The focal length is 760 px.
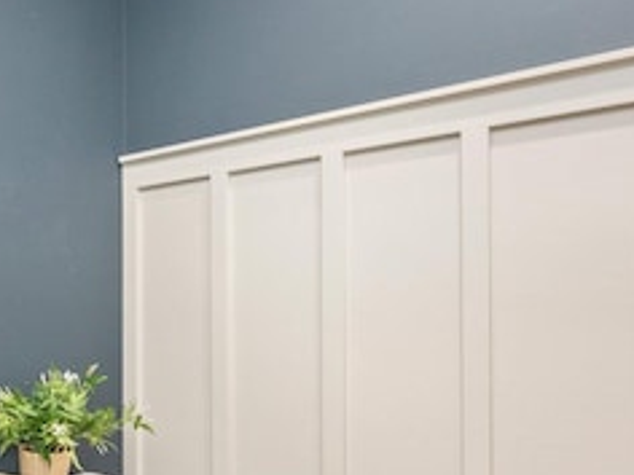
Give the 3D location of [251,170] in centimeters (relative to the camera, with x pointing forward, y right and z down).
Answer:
(233, -21, -19)

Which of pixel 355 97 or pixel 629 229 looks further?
pixel 355 97

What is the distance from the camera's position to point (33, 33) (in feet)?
7.69

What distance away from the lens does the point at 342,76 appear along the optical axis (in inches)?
88.6

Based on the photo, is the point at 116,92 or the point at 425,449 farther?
the point at 116,92

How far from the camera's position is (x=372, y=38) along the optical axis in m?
2.22

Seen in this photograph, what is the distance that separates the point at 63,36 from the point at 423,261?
4.48ft

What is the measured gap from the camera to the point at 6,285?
84.7 inches

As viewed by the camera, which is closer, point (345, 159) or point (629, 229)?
point (629, 229)

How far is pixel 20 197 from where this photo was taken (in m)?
2.23

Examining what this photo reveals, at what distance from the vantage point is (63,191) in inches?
93.9

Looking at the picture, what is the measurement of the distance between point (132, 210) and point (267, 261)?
0.59 metres

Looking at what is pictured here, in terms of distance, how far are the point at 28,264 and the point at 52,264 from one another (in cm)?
10

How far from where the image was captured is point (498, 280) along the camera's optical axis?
195 centimetres

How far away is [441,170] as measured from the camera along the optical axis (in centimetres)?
206

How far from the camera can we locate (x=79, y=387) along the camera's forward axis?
7.26ft

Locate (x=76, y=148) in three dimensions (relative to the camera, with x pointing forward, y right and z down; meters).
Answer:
(2.45, -0.80, -0.29)

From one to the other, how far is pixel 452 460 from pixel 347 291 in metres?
0.52

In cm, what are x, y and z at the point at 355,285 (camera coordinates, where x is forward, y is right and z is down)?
(213, 9, 14)

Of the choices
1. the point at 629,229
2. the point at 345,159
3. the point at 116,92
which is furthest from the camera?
the point at 116,92

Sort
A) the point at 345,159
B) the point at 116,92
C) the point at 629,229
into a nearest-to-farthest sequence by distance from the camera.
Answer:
the point at 629,229, the point at 345,159, the point at 116,92

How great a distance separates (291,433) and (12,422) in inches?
31.4

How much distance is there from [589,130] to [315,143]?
690 millimetres
